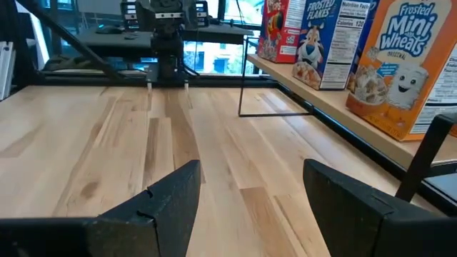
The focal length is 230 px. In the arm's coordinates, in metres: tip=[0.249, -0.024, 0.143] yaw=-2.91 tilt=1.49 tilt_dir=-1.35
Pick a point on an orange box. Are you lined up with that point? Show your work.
Orange box: pixel (403, 90)
Going straight down, the gripper lands: below the image
Gap right in the image ≈ 0.119 m
Gap up in the image ≈ 0.080 m
Image right, in the arm's axes = (cos(yaw), sin(yaw)) = (cos(-2.91), sin(-2.91)) = (-0.973, -0.230)
Image up, in the arm's axes = (-sin(yaw), cos(yaw)) = (0.230, -0.973)
Move = gap right · image right + gap up · image up = 0.119 · (-0.973, -0.230) + 0.080 · (0.230, -0.973) = (-0.097, -0.105) m
Target = tip + move = (0.249, -0.024) + (-0.097, -0.105) = (0.152, -0.129) m
Length of the move = √((-0.097)² + (-0.105)²) = 0.143 m
Lined up (within 0.02 m)? 0.143 ≥ 0.02, so no
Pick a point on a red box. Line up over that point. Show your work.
Red box: pixel (283, 11)
Going straight down, the gripper lands: below the image
Gap right in the image ≈ 0.068 m
Gap up in the image ≈ 0.350 m
Image right, in the arm's axes = (cos(yaw), sin(yaw)) = (cos(-2.91), sin(-2.91)) = (-0.973, -0.230)
Image up, in the arm's axes = (-sin(yaw), cos(yaw)) = (0.230, -0.973)
Move = gap right · image right + gap up · image up = 0.068 · (-0.973, -0.230) + 0.350 · (0.230, -0.973) = (0.014, -0.356) m
Target = tip + move = (0.249, -0.024) + (0.014, -0.356) = (0.263, -0.380) m
Length of the move = √(0.014² + (-0.356)²) = 0.356 m
Lined up to begin with (within 0.02 m)? 0.356 ≥ 0.02, so no
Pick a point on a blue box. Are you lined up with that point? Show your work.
Blue box: pixel (333, 17)
Going straight down, the gripper lands: below the image
Gap right in the image ≈ 0.096 m
Gap up in the image ≈ 0.192 m
Image right, in the arm's axes = (cos(yaw), sin(yaw)) = (cos(-2.91), sin(-2.91)) = (-0.973, -0.230)
Image up, in the arm's axes = (-sin(yaw), cos(yaw)) = (0.230, -0.973)
Move = gap right · image right + gap up · image up = 0.096 · (-0.973, -0.230) + 0.192 · (0.230, -0.973) = (-0.049, -0.209) m
Target = tip + move = (0.249, -0.024) + (-0.049, -0.209) = (0.200, -0.233) m
Length of the move = √((-0.049)² + (-0.209)²) = 0.215 m
Lined up (within 0.02 m)? 0.215 ≥ 0.02, so no
